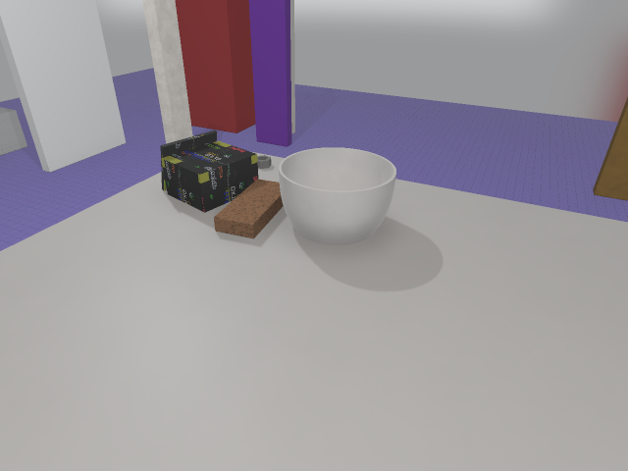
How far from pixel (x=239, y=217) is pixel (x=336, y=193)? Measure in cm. 13.5 centimeters
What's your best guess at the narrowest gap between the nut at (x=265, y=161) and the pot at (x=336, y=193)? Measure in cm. 14.7 centimeters
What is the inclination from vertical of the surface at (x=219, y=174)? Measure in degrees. 1°
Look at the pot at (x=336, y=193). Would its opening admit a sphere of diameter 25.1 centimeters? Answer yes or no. no
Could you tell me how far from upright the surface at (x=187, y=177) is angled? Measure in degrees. 0°
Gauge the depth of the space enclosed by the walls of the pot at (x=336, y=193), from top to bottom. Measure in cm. 7.3 centimeters
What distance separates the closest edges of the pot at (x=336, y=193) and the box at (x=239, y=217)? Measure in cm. 1.6 centimeters
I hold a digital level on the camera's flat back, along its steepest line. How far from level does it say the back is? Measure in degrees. 59°
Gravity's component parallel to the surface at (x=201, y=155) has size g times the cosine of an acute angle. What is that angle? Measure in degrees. 90°
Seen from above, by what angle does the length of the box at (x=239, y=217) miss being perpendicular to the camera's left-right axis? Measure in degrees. 18°
